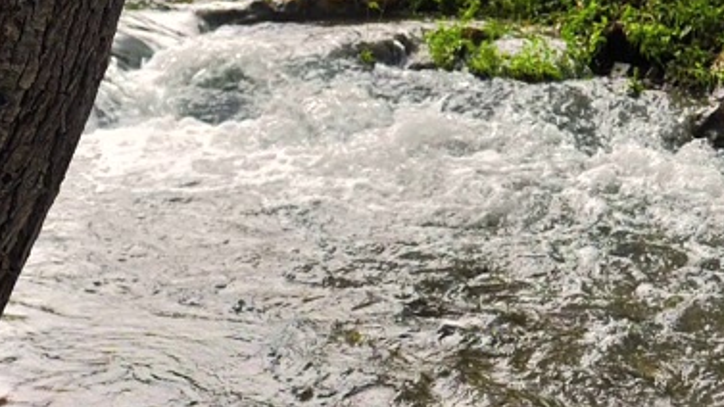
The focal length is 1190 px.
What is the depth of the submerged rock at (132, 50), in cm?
713.3
